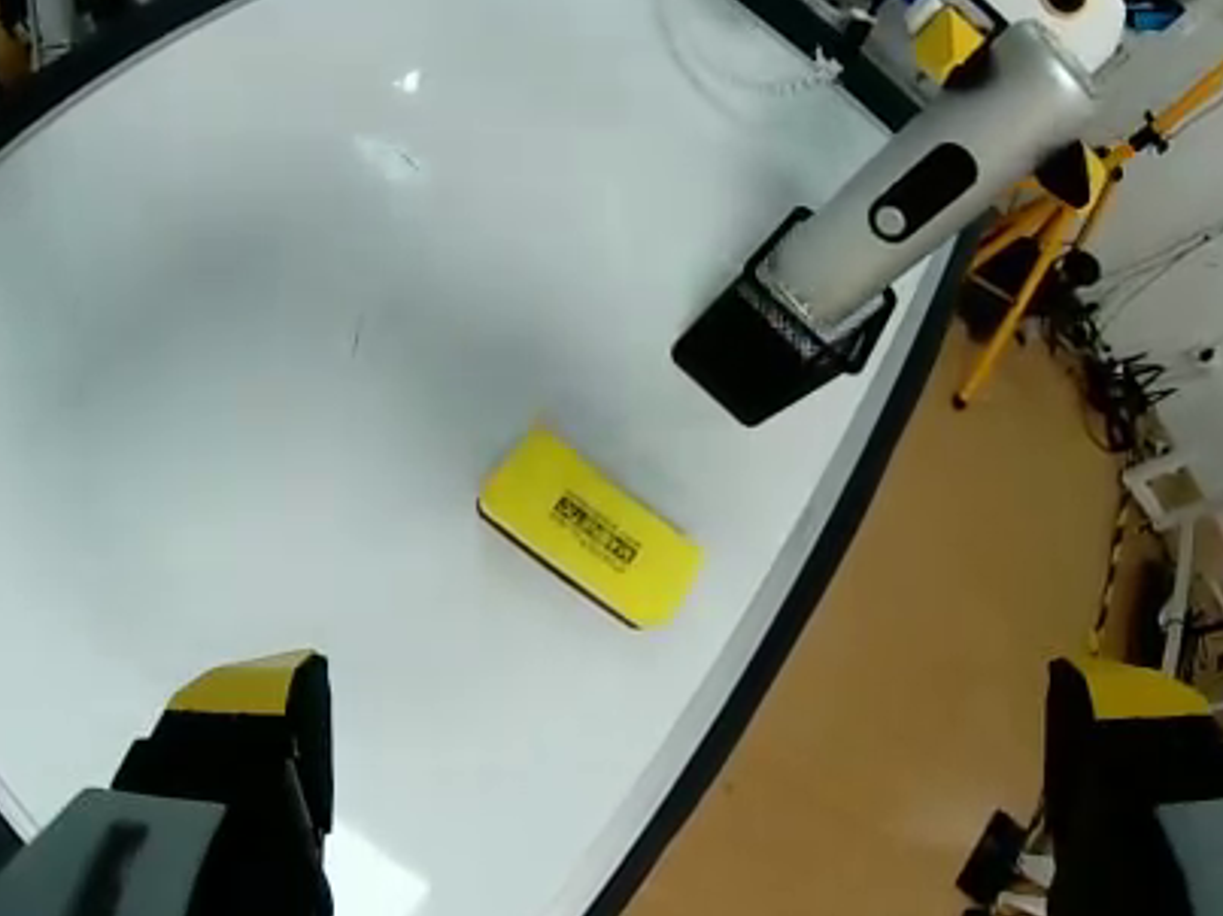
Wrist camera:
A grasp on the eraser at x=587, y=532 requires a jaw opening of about 5.2 cm.
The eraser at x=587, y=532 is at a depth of 29.6 cm.
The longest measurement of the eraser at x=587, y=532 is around 11.2 cm.
